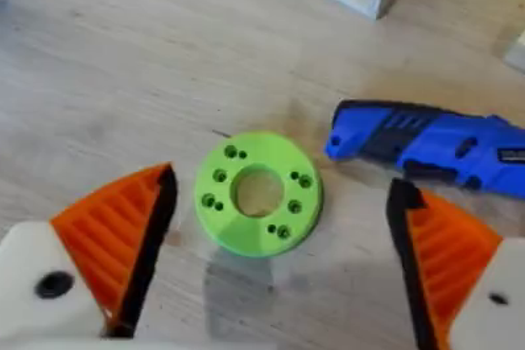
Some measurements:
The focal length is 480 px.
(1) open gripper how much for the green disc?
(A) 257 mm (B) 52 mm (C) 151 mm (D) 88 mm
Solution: D
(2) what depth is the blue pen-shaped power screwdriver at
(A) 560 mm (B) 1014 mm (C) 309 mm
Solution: C
